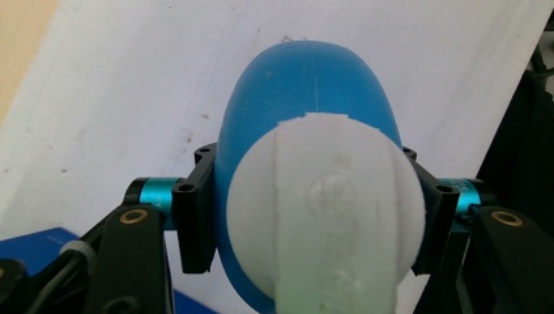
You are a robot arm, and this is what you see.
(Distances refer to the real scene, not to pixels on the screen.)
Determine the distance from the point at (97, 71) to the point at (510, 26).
17.8 inches
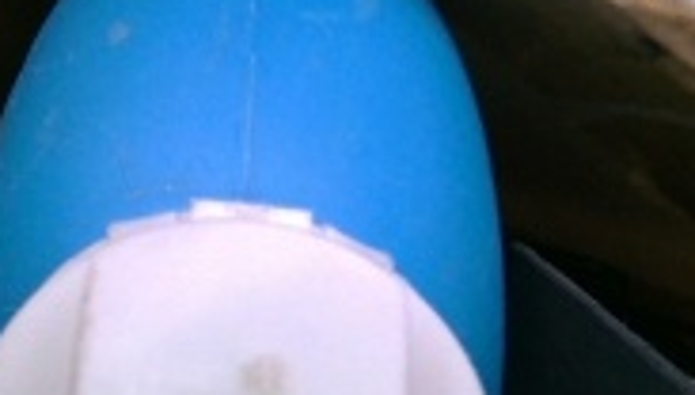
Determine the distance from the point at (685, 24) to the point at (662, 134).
0.8 inches
